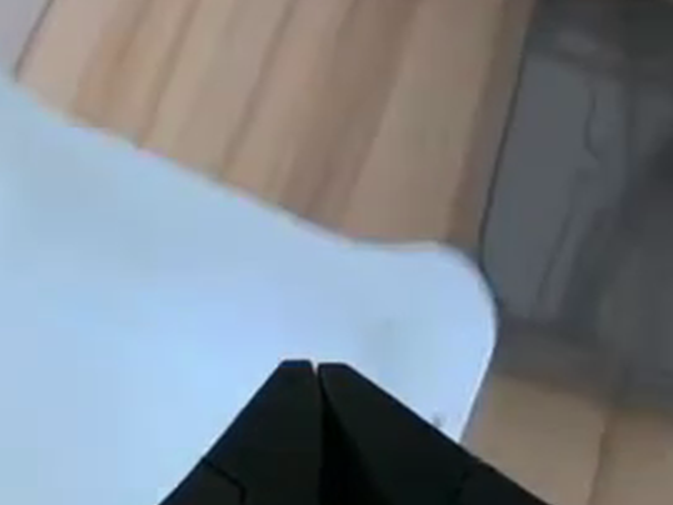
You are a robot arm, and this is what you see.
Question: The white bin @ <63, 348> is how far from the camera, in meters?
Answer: 0.277 m

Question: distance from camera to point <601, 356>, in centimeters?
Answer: 29.6 cm

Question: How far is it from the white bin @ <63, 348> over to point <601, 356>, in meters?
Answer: 0.190 m

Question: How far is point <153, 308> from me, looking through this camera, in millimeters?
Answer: 286 mm

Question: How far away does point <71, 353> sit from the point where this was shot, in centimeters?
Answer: 27.7 cm

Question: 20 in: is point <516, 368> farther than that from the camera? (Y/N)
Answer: N

